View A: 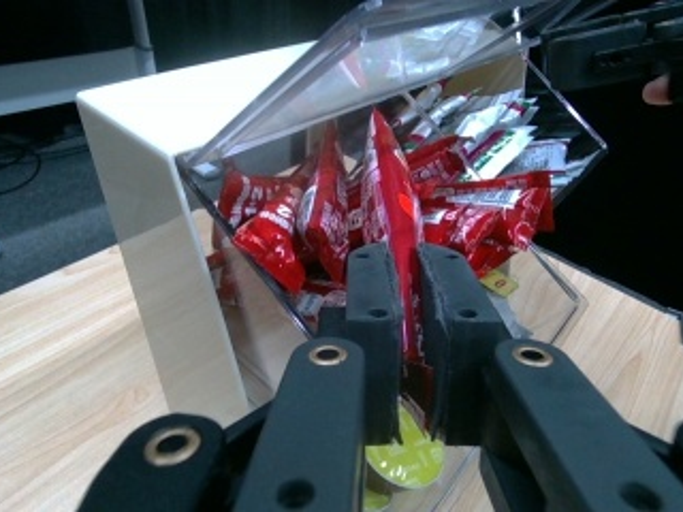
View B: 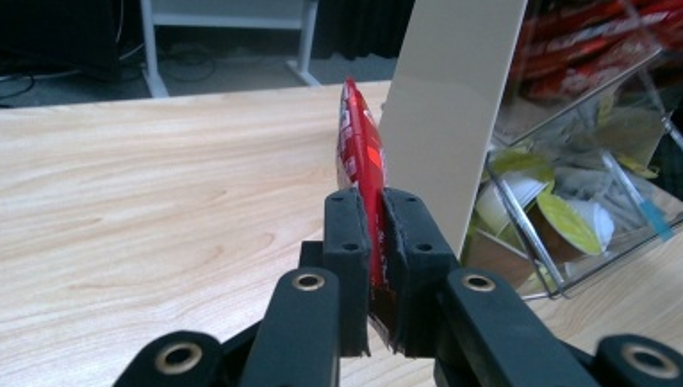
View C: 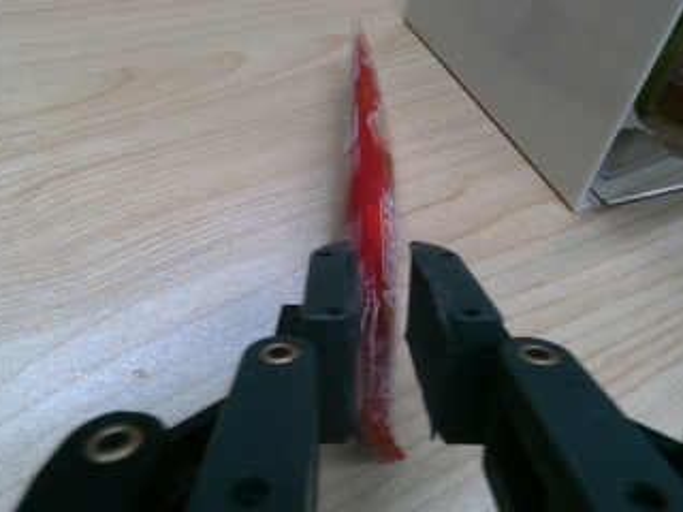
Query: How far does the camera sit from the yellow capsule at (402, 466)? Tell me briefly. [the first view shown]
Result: The depth is 241 millimetres.
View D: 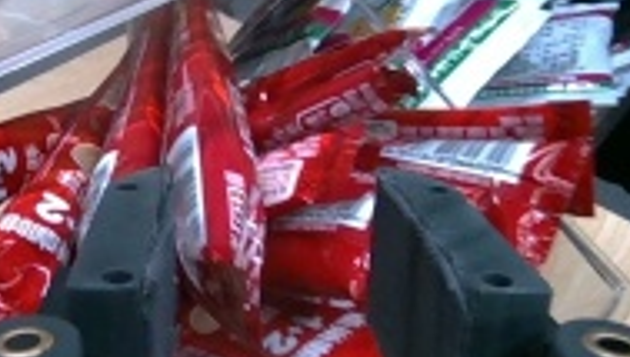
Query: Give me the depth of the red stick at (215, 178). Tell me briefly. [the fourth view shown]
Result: The depth is 98 millimetres.
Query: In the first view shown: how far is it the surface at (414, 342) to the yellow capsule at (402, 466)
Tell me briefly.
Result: roughly 177 millimetres
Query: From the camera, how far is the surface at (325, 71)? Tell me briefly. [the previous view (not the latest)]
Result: Around 193 millimetres.
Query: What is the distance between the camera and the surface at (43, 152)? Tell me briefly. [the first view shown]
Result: Roughly 1846 millimetres from the viewpoint.
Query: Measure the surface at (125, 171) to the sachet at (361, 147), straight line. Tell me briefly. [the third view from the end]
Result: Approximately 284 millimetres.
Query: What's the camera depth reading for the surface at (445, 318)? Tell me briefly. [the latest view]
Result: I'd estimate 78 millimetres.
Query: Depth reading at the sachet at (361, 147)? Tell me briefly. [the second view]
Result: Its depth is about 124 millimetres.
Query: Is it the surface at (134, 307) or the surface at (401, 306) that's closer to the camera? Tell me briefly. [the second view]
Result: That would be the surface at (401, 306).
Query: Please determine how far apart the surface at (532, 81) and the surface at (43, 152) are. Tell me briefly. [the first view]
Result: I get 2030 millimetres.
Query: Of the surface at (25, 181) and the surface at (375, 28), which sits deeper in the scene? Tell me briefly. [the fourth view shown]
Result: The surface at (375, 28), it's more distant.
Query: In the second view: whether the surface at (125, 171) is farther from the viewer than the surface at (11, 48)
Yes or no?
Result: No
